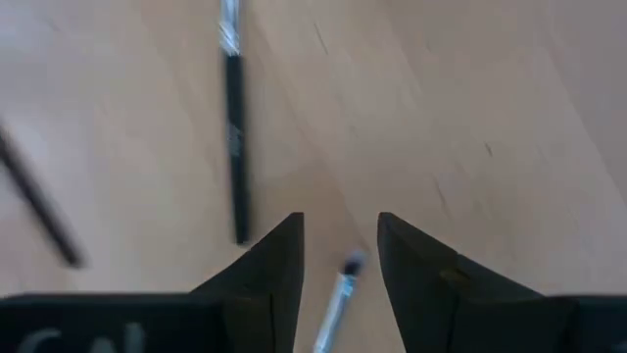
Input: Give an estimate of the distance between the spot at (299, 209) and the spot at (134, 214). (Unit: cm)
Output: distance from the spot at (299, 209) to the spot at (134, 214) is roughly 8.1 cm
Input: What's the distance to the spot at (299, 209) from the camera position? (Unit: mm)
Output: Seen from the camera, the spot at (299, 209) lies at a depth of 141 mm.
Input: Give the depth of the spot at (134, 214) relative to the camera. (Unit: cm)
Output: Looking through the camera, the spot at (134, 214) is about 15.2 cm away.
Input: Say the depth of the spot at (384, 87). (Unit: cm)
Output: From the lens, the spot at (384, 87) is about 13.3 cm away.
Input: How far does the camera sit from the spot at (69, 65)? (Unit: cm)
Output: In this image, the depth of the spot at (69, 65) is roughly 15.3 cm.
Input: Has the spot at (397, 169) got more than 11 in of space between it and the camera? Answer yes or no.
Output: No
